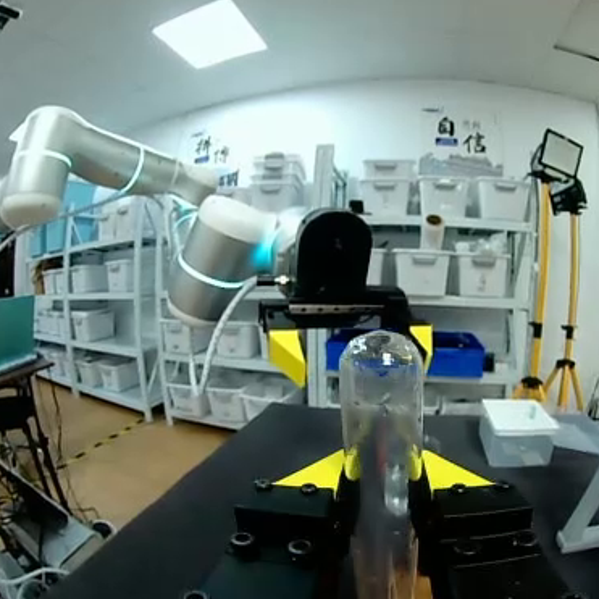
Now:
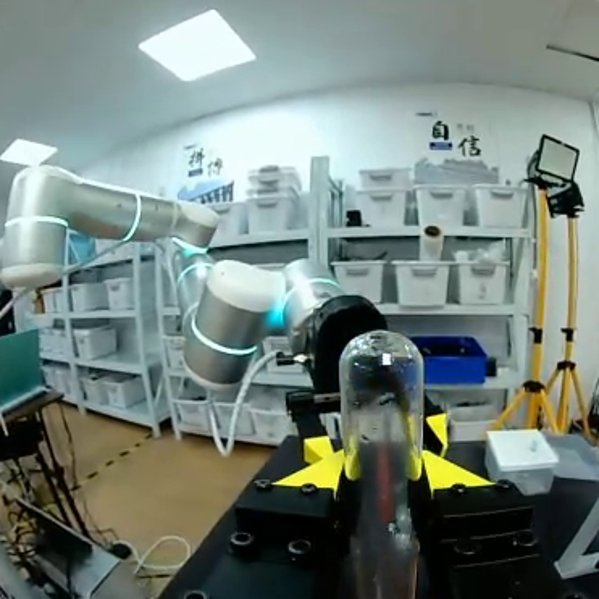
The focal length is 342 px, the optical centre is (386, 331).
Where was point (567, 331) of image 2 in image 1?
[567, 329]
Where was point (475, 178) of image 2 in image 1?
[479, 172]
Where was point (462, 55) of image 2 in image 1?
[470, 53]
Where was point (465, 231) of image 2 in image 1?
[467, 223]
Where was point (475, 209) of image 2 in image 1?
[478, 201]
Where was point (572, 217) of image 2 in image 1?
[575, 214]
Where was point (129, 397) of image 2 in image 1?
[124, 382]
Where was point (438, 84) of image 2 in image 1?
[446, 82]
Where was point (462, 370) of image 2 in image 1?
[460, 364]
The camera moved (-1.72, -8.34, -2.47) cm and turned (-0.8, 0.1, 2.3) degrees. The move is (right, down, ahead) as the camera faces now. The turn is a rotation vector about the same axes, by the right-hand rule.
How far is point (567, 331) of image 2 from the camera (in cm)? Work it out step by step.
Match in image 1: (567, 329)
Lens distortion: too large to triangulate
Depth ≈ 177.6 cm
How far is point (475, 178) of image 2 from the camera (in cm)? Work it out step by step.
Match in image 1: (479, 172)
Lens distortion: too large to triangulate
Depth ≈ 214.8 cm
